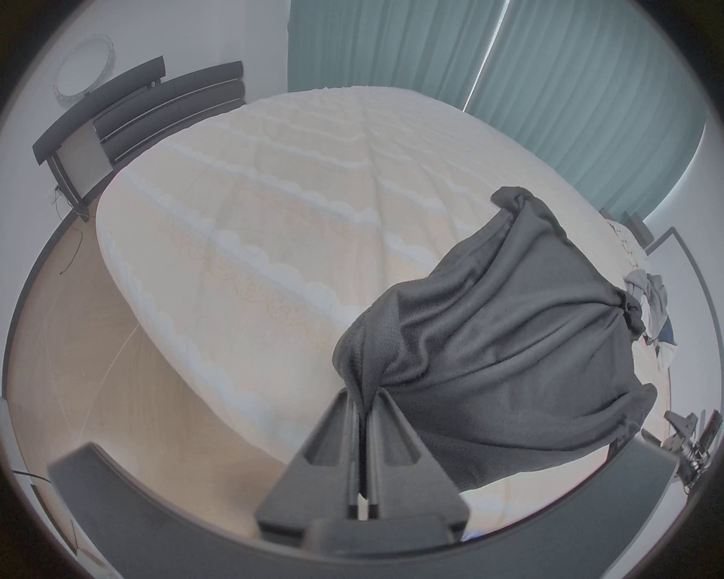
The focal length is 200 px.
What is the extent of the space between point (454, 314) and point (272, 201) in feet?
0.557

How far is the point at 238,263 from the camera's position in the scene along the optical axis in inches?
4.75

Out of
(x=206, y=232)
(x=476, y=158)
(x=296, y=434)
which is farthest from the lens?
(x=476, y=158)

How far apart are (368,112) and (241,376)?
502 mm

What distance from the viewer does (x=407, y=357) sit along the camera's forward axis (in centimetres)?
10.4

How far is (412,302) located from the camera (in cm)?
11.9

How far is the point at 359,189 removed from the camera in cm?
17.7

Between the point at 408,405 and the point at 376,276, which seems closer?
the point at 408,405

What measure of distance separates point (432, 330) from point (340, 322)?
2.22 inches

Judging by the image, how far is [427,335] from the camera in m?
0.113

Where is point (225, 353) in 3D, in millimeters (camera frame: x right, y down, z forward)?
(-79, 37, 97)

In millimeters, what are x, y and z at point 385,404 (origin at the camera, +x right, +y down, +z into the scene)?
(10, 46, 71)

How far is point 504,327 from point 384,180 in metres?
0.183

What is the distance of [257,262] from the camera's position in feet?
0.405

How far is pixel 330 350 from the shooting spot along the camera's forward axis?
0.352ft

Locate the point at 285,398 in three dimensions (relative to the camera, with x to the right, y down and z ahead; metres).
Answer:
(-0.041, 0.059, 0.094)

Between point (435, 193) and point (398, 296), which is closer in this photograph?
point (398, 296)

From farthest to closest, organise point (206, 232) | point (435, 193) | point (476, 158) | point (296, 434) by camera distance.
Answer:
point (476, 158) > point (435, 193) > point (206, 232) > point (296, 434)

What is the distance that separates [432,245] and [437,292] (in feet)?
0.178

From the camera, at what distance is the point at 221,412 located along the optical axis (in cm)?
9.2

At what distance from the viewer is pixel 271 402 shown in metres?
0.092

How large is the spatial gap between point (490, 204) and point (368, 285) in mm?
226
